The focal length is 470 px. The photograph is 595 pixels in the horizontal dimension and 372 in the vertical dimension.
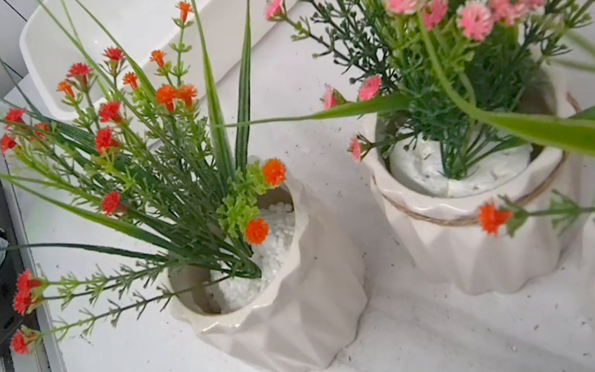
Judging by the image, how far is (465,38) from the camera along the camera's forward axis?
132 millimetres

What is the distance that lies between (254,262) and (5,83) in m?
0.59

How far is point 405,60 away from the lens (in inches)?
6.05

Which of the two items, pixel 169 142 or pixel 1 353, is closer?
pixel 169 142

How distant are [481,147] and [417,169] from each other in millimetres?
37

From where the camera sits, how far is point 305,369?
25.5 cm

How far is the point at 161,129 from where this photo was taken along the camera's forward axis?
182 millimetres

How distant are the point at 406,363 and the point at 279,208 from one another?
97mm

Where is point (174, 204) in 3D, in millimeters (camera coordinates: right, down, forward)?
(-51, 7, 194)

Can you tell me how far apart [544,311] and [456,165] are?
0.09 meters

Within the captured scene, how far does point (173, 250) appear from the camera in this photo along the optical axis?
0.668ft

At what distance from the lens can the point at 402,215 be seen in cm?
20.5

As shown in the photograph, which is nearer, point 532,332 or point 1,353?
point 532,332

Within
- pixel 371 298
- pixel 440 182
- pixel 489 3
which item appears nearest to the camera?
pixel 489 3

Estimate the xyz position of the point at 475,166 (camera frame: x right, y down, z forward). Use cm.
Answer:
(7.3, -0.7, 19.8)

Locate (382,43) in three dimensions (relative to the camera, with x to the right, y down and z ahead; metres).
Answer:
(0.031, -0.049, 0.176)

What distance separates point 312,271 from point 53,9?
438mm

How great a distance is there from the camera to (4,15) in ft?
1.98

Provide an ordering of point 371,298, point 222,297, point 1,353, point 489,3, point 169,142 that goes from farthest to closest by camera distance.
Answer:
point 1,353
point 371,298
point 222,297
point 169,142
point 489,3

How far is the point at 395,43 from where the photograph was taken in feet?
0.48

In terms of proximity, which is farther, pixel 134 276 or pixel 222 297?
pixel 222 297

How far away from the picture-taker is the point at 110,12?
527 millimetres
